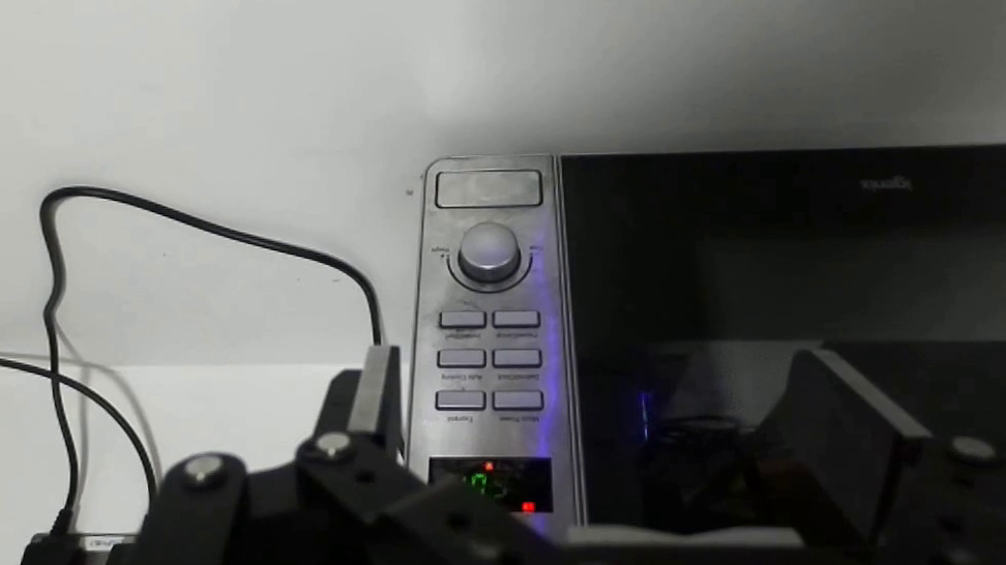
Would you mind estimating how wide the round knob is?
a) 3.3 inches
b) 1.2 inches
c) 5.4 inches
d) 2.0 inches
b)
